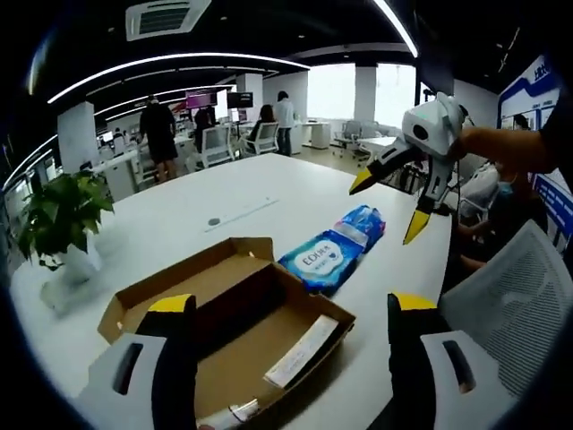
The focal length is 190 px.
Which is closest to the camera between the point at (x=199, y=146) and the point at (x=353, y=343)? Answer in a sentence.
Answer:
The point at (x=353, y=343) is the nearer one.
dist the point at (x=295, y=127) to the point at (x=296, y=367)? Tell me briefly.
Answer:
~441.8 cm
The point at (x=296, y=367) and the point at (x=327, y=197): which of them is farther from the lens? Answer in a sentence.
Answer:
The more distant is the point at (x=327, y=197).
